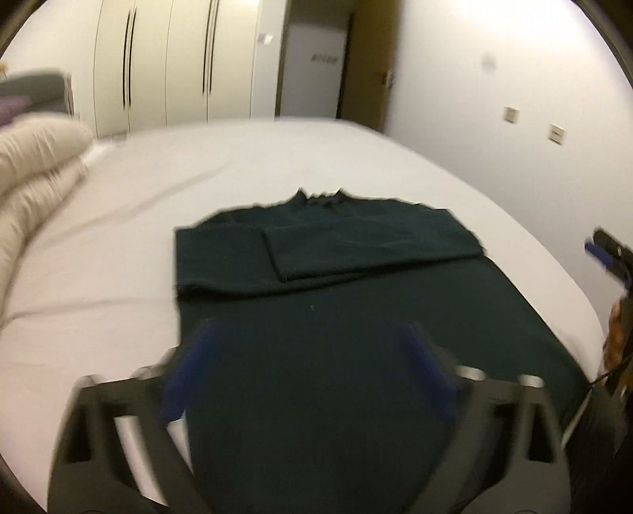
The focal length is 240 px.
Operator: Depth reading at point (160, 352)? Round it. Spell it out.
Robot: Eight inches
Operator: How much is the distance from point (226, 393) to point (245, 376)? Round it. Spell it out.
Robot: One inch
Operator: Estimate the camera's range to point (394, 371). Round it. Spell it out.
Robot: Nine inches
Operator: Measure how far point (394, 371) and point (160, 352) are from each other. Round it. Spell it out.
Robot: Ten inches
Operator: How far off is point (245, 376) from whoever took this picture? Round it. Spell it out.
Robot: Eight inches
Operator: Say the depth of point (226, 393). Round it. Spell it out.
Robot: Seven inches
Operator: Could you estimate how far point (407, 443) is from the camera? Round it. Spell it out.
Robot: Six inches
